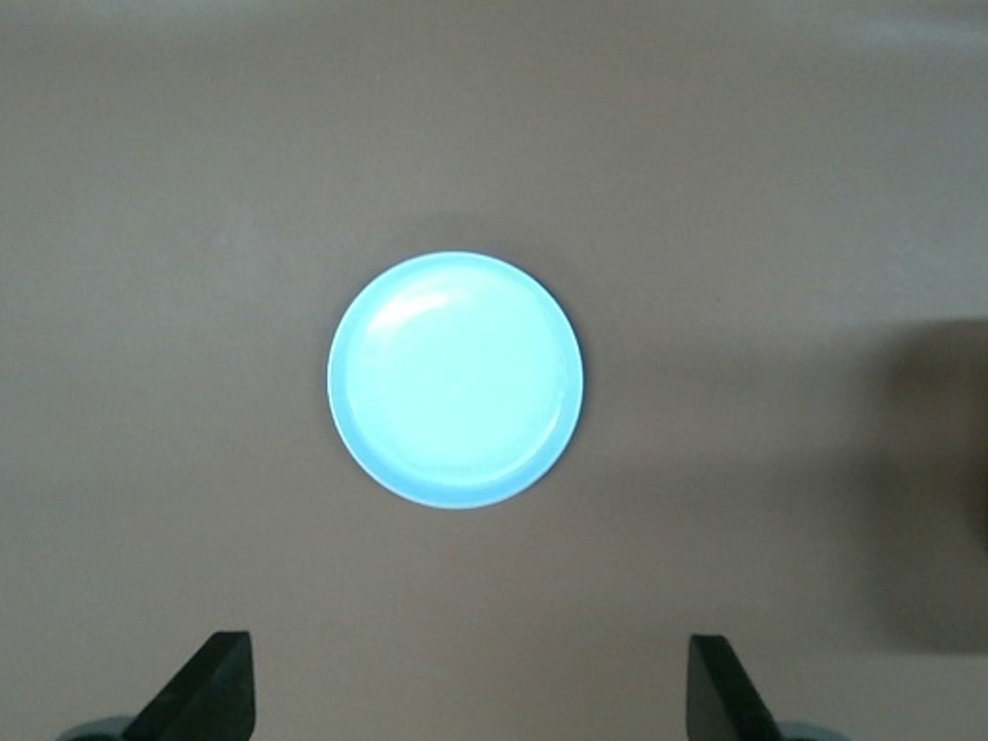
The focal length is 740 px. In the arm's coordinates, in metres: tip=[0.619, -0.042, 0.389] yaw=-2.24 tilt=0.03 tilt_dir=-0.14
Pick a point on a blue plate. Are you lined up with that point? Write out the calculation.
Blue plate: pixel (455, 380)
Spot straight below the gripper: (510, 446)
Offset right in the image ≈ -0.040 m
Offset up in the image ≈ 0.050 m
Image right, in the arm's axes = (cos(yaw), sin(yaw)) = (cos(-2.24), sin(-2.24)) = (-0.620, -0.784)
Image up, in the arm's axes = (-sin(yaw), cos(yaw)) = (0.784, -0.620)
Move = offset right · image right + offset up · image up = -0.040 · (-0.620, -0.784) + 0.050 · (0.784, -0.620) = (0.064, 0.000) m
Target = tip + move = (0.619, -0.042) + (0.064, 0.000) = (0.683, -0.042) m
Distance to move = √(0.064² + 0.000²) = 0.064 m
Lined up (within 0.02 m)? 0.064 ≥ 0.02, so no
